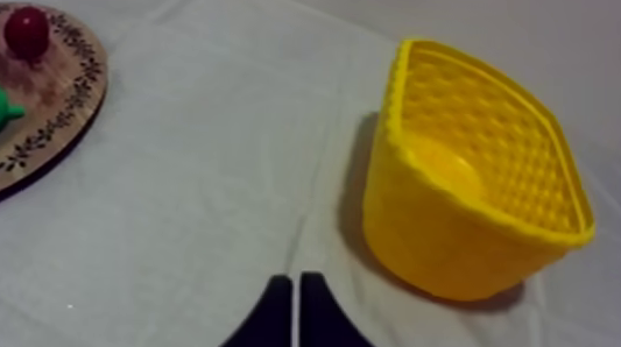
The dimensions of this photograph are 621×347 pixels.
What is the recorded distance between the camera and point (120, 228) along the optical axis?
292 millimetres

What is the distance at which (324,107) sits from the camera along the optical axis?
462 mm

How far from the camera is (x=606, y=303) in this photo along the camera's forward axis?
0.394 metres

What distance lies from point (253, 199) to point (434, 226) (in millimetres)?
141

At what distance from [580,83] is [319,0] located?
41.9cm

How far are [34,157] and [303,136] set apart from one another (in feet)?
0.776

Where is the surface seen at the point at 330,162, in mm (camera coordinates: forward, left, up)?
(406, -18, 10)

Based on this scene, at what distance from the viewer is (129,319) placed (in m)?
0.249

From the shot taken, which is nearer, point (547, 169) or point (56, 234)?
point (56, 234)

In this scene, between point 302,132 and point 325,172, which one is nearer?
point 325,172

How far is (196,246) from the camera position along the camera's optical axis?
303 millimetres

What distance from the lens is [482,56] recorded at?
62.1 cm

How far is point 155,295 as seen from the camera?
0.876 ft

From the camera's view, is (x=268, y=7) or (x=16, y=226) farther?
(x=268, y=7)

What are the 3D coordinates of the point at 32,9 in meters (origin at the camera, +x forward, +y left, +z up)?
(0.356, 0.268, 0.159)

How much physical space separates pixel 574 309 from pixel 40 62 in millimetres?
570

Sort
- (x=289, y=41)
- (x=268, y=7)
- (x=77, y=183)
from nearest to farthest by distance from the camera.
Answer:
(x=77, y=183)
(x=289, y=41)
(x=268, y=7)

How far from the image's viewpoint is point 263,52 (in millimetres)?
500

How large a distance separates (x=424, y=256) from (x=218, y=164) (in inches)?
6.94

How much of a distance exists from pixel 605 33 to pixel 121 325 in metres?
0.699

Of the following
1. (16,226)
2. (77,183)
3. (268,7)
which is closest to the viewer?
(16,226)

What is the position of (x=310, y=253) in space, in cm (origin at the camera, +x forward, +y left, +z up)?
(33.0, 0.0, -5.8)

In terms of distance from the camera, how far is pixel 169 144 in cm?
36.0
